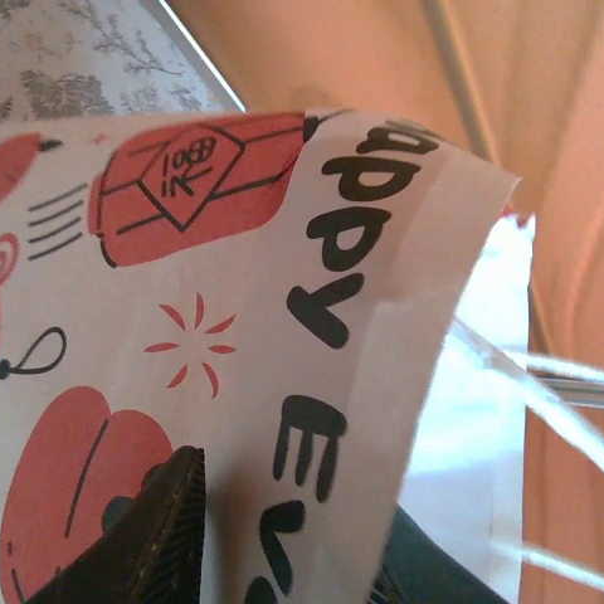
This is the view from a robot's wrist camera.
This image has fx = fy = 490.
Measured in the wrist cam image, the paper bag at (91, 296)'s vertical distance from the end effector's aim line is 1.2 cm up.
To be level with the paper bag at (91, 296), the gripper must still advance 5.3 cm.
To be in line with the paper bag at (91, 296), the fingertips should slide 4.8 cm left.
